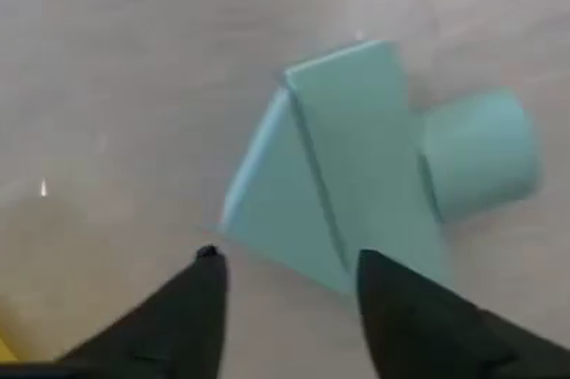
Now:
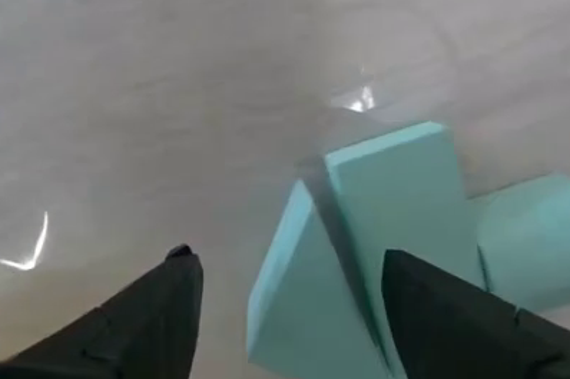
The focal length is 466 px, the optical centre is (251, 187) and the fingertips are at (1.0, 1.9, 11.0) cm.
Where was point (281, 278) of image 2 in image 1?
[253, 176]
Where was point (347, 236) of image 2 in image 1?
[305, 142]
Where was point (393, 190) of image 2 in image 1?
[345, 98]
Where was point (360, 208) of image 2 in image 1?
[316, 114]
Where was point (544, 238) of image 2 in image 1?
[480, 144]
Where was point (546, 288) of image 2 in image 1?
[480, 191]
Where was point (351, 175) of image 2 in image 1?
[307, 83]
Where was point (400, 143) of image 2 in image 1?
[350, 54]
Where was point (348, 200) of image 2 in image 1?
[306, 108]
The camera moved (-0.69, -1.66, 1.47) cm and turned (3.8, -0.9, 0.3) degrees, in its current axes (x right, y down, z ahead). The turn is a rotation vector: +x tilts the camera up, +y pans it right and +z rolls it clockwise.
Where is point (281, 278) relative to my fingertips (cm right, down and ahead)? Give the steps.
In image 1: (253, 176)
Lens distortion: small
With the camera's turn undone = (253, 176) rotated by (-3.8, 0.9, -0.3) degrees = (260, 207)
Parallax in y = 207 - 278 = -71 px
Pixels from centre = 207 - 187 = 20 px
Depth = (focal length · move down - pixels from centre · move ahead) / parallax = (466 · (-1.66) - 20 · 1.47) / (-71) = (-773.56 - 29.4) / (-71) = -802.96 / (-71) = 11.3 cm
Right of the camera = (x - centre x) · depth / focal length = (281 - 251) · 11.3 / 466 = 0.7 cm
Down from the camera = (y - centre y) · depth / focal length = (278 - 187) · 11.3 / 466 = 2.2 cm
Offset = (right, down, depth) - fingertips = (0.7, 2.2, 11.3) - (1.0, 1.9, 11.0) = (-0.3, 0.3, 0.3) cm
Between the fingers? yes
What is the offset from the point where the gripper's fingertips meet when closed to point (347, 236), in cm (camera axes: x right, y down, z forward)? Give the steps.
In image 1: (305, 142)
Lens distortion: small
With the camera's turn undone = (305, 142) rotated by (-3.8, 0.9, -0.3) degrees = (312, 173)
Parallax in y = 173 - 236 = -63 px
Pixels from centre = 173 - 187 = -14 px
Depth = (focal length · move down - pixels from centre · move ahead) / parallax = (466 · (-1.66) - (-14) · 1.47) / (-63) = (-773.56 - (-20.58)) / (-63) = -752.98 / (-63) = 12.0 cm
Right of the camera = (x - centre x) · depth / focal length = (347 - 251) · 12.0 / 466 = 2.5 cm
Down from the camera = (y - centre y) · depth / focal length = (236 - 187) · 12.0 / 466 = 1.3 cm
Offset = (right, down, depth) - fingertips = (2.5, 1.3, 12.0) - (1.0, 1.9, 11.0) = (1.5, -0.6, 1.0) cm
Between the fingers? maybe
